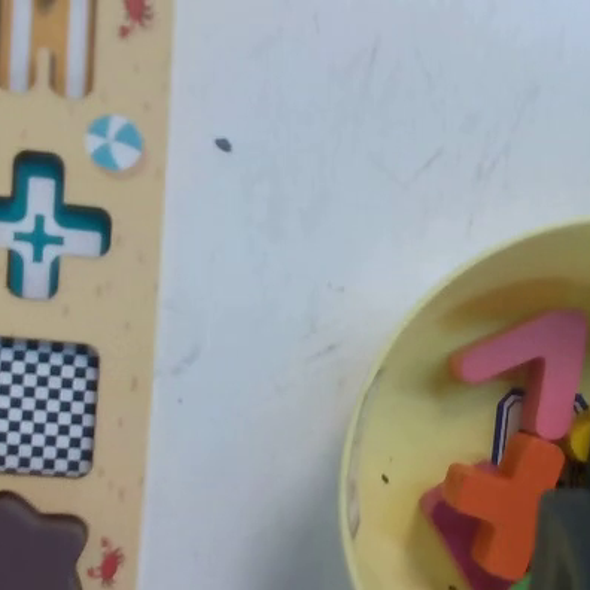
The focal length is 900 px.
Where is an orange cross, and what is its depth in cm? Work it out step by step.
Pixel: (499, 498)
Endpoints: (474, 558), (518, 434)
Apparent span = √((518 - 474)² + (558 - 434)²) = 132 px
Actual span ≈ 3.2 cm
Distance = focal length · actual span / apparent span = 900 · 3.2 / 132 = 21.8 cm
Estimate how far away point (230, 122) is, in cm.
22.6
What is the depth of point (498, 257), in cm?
19.8
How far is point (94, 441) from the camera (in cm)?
22.6
